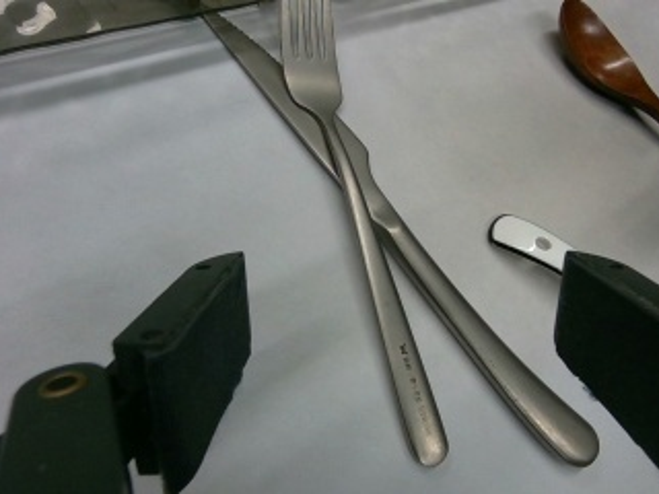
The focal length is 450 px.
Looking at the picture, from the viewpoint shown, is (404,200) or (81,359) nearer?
(81,359)

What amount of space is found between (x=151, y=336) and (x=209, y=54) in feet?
0.47

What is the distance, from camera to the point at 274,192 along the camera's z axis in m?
0.16

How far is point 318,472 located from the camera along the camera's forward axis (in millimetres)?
130

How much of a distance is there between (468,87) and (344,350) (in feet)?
0.47

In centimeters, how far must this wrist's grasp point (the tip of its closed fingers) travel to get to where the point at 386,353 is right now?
4.5

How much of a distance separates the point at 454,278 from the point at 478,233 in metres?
0.03

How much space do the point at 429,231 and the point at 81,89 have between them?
0.441ft

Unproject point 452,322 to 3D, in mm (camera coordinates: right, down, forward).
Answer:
(44, 27, 157)

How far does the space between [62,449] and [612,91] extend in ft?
0.90

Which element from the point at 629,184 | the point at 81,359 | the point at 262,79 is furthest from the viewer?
the point at 629,184

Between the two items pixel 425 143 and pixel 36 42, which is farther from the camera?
pixel 425 143

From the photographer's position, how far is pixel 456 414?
5.78 inches

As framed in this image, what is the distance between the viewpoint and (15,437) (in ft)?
0.18

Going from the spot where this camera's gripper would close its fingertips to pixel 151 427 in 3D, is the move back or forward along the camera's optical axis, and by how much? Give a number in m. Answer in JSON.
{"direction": "back", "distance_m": 0.045}

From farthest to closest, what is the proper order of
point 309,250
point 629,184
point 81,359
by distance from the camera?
point 629,184 > point 309,250 > point 81,359

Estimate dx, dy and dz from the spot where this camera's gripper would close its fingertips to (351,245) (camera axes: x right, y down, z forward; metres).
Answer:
(-0.011, -0.008, 0.050)

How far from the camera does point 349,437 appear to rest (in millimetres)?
136

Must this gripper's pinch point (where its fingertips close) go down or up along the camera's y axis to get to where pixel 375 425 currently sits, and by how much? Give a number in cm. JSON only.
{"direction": "down", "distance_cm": 4.8}

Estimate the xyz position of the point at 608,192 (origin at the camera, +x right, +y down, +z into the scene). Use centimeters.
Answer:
(13.8, -2.7, 20.8)

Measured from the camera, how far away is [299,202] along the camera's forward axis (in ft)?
0.54

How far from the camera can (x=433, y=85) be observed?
0.21 meters

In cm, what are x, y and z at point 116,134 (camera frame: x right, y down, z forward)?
(-7.2, -3.8, 15.8)

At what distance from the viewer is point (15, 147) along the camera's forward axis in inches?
5.84

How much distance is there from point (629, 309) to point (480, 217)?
11.3cm

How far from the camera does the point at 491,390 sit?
153 mm

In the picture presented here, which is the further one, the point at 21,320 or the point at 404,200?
the point at 404,200
